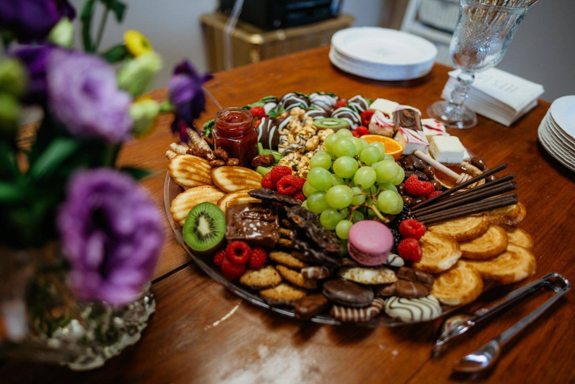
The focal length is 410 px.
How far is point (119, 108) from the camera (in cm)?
23.4
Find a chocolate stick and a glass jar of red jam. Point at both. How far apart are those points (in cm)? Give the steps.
Chocolate stick: at (467, 198), depth: about 46.2 cm
Glass jar of red jam: at (236, 134), depth: about 51.7 cm
Gap in the image plane: about 27.7 cm
Depth gap = 51.7 - 46.2 = 5.5 cm
Straight-line distance = sqrt(gap in the image plane^2 + depth gap^2) = sqrt(27.7^2 + 5.5^2) = 28.2 cm
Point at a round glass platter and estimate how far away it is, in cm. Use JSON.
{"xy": [251, 294], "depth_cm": 39.0}
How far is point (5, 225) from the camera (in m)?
0.247
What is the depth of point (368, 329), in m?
0.383
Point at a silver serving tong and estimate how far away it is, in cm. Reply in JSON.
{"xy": [488, 310], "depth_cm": 38.5}
